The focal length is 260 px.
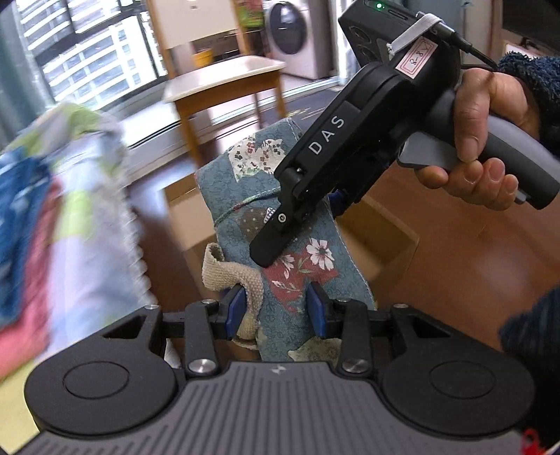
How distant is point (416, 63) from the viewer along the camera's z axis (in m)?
0.092

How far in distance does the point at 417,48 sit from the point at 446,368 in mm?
130

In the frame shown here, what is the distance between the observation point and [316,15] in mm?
1558

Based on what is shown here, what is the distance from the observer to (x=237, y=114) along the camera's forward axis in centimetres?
143.7

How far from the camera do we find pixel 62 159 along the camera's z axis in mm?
620

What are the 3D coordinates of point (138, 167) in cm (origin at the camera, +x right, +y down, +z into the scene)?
(-75.7, -32.5, 121.5)

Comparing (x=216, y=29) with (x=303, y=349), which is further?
(x=216, y=29)

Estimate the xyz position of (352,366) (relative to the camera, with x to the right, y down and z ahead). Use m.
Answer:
(0.019, 0.036, 0.061)

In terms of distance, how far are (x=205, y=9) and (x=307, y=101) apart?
36.22 inches

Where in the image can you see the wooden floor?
(473,252)

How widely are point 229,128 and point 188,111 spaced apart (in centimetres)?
64.2

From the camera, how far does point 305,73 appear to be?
1.978 meters

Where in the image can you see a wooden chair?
[224,88]

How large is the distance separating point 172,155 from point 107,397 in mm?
1425

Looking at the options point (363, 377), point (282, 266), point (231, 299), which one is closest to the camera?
point (363, 377)

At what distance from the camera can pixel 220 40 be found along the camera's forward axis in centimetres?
208.7

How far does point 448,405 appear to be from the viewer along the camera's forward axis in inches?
1.57

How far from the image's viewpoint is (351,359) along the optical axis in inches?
2.51

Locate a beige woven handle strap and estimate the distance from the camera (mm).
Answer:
[242, 277], 143 mm

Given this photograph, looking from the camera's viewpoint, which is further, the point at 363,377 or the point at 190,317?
the point at 190,317

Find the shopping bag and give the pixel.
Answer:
(245,196)
